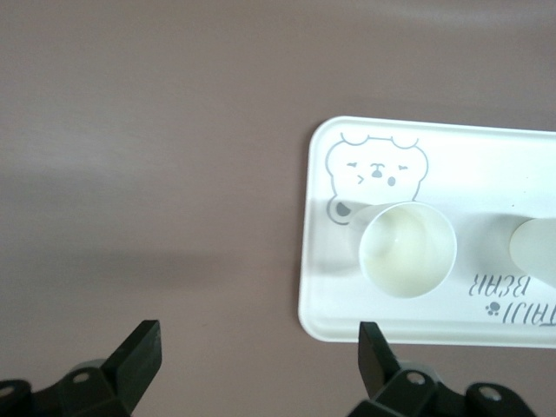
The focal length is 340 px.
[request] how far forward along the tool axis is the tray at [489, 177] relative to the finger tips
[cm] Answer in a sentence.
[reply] Along where the gripper points, the separation between its tips and the tray at [489, 177] is 18.5cm.
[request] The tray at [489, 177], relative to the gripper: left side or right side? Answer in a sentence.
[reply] Relative to my fingers, the tray at [489, 177] is on my right.
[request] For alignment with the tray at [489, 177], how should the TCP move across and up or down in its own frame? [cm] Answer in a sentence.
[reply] The sideways and vertical offset from the gripper's axis to the tray at [489, 177] is 22.3cm right and 8.2cm up.
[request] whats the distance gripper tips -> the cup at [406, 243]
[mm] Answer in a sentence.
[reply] Measured from the fingertips, the cup at [406, 243] is 226mm away.
